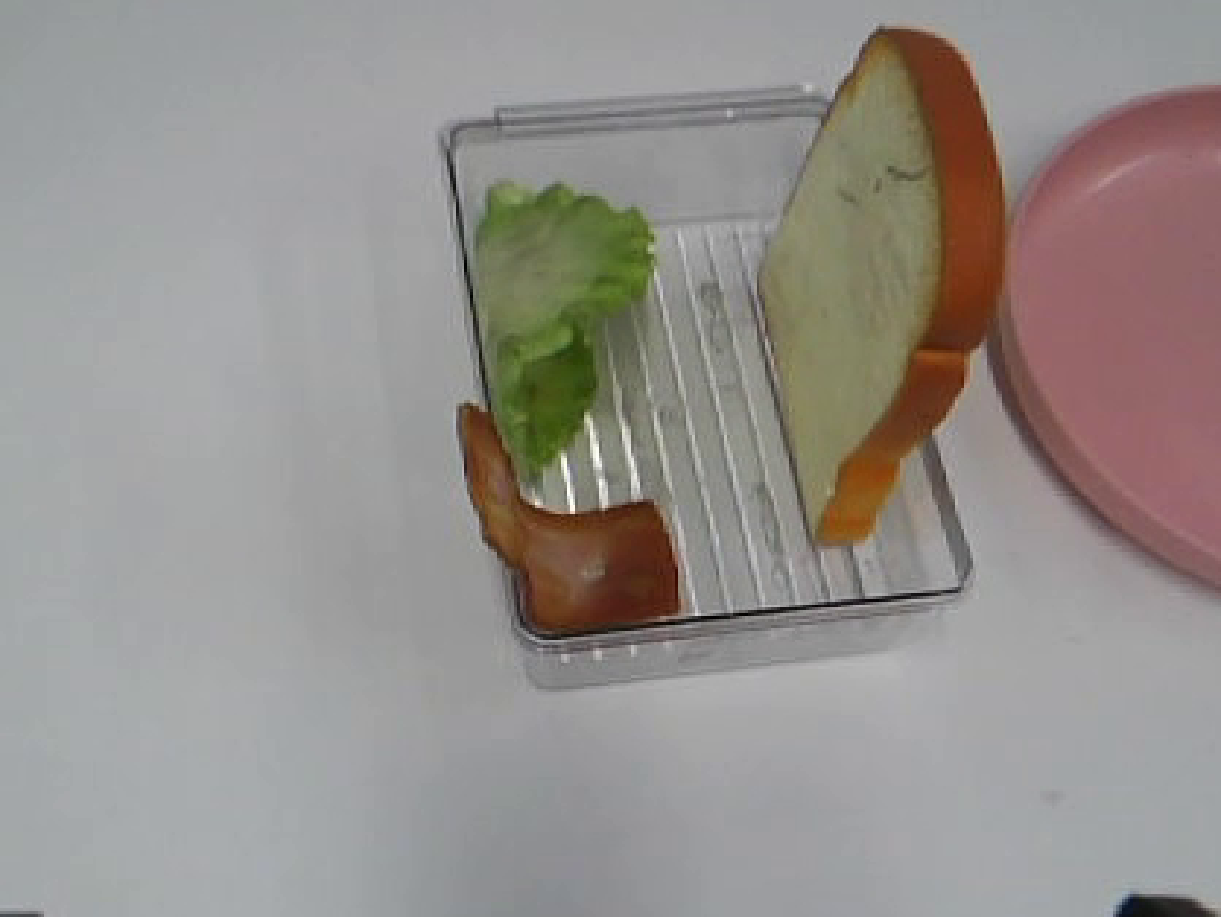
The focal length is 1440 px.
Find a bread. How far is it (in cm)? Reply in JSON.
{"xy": [880, 275], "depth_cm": 40.0}
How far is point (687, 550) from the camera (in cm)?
46.3
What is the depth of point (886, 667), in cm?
45.1
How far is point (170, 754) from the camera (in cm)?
42.1
